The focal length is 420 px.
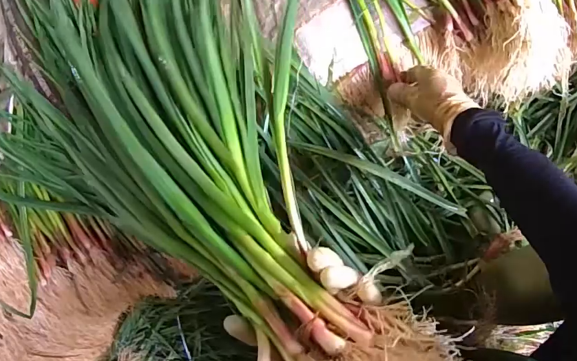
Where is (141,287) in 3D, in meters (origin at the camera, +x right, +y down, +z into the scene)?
(-0.212, 0.148, 0.556)

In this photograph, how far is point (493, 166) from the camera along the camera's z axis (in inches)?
14.94

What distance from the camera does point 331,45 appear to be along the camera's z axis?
0.527 metres

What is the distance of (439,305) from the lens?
1.810 ft

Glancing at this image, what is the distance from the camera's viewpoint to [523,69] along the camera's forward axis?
0.565m

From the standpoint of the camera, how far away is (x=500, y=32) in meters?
0.470

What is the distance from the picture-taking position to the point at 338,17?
52.7 centimetres

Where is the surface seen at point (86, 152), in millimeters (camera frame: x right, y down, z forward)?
(-236, -27, 449)

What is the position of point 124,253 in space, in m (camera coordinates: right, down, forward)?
(-0.230, 0.101, 0.549)

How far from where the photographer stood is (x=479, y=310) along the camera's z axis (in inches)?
21.17

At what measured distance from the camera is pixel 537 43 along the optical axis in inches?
21.24

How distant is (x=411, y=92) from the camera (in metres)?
0.515
